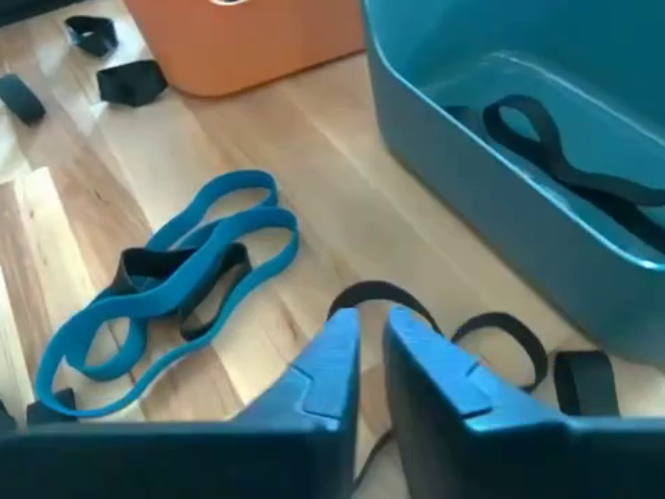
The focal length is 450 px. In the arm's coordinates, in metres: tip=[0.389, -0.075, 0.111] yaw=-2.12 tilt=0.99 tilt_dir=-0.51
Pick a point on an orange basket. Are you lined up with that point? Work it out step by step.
Orange basket: pixel (227, 43)
Where the gripper would land if lowered vertically: (372, 442)
Gap right in the image ≈ -0.087 m
Gap up in the image ≈ 0.245 m
Image right, in the arm's axes = (cos(yaw), sin(yaw)) = (cos(-2.12), sin(-2.12)) = (-0.522, -0.853)
Image up, in the arm's axes = (-sin(yaw), cos(yaw)) = (0.853, -0.522)
Move = gap right × image right + gap up × image up = -0.087 × (-0.522, -0.853) + 0.245 × (0.853, -0.522) = (0.254, -0.054) m
Goal = tip + move = (0.389, -0.075) + (0.254, -0.054) = (0.643, -0.129) m
Length of the move = √(0.254² + (-0.054)²) = 0.260 m
Lined up (within 0.02 m)? 0.260 ≥ 0.02, so no
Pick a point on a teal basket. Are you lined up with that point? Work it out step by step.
Teal basket: pixel (643, 69)
Where the gripper would land if lowered vertically: (372, 442)
Gap right in the image ≈ 0.188 m
Gap up in the image ≈ 0.217 m
Image right, in the arm's axes = (cos(yaw), sin(yaw)) = (cos(-2.12), sin(-2.12)) = (-0.522, -0.853)
Image up, in the arm's axes = (-sin(yaw), cos(yaw)) = (0.853, -0.522)
Move = gap right × image right + gap up × image up = 0.188 × (-0.522, -0.853) + 0.217 × (0.853, -0.522) = (0.087, -0.274) m
Goal = tip + move = (0.389, -0.075) + (0.087, -0.274) = (0.476, -0.349) m
Length of the move = √(0.087² + (-0.274)²) = 0.287 m
Lined up (within 0.02 m)? 0.287 ≥ 0.02, so no
